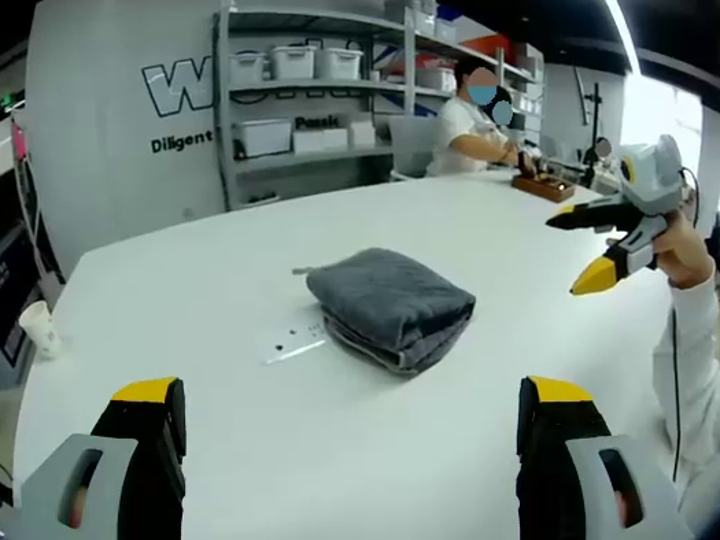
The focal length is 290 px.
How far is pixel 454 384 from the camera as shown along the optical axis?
32.1cm

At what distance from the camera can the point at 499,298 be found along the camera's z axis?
18.46 inches

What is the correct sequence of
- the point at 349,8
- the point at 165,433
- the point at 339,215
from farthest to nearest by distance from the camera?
1. the point at 349,8
2. the point at 339,215
3. the point at 165,433

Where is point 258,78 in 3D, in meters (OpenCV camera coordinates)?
(-0.701, -1.331, 1.622)

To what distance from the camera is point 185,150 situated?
1.916m

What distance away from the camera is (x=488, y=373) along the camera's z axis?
0.331 meters

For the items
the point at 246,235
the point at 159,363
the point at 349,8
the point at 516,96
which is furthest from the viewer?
the point at 516,96

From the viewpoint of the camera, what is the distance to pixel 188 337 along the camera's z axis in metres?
0.369

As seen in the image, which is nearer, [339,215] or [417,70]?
[339,215]

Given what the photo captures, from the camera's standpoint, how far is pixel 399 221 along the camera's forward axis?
2.474 ft

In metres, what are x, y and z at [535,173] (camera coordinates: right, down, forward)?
(0.866, -0.458, 1.179)

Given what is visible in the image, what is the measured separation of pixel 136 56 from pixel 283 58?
1271 millimetres

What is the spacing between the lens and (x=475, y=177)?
1270 mm

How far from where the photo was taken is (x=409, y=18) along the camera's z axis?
176.6cm

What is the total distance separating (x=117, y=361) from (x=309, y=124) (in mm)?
2617

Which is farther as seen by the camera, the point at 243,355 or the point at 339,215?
the point at 339,215

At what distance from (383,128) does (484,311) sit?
274.8 centimetres

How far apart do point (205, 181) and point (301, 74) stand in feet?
3.957

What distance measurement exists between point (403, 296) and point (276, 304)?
8.15 inches

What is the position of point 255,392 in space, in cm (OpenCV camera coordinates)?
(-12.1, 14.6, 30.5)

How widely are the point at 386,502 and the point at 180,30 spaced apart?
279.7 cm

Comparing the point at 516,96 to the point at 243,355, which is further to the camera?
the point at 516,96

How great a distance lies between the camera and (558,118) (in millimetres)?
4344
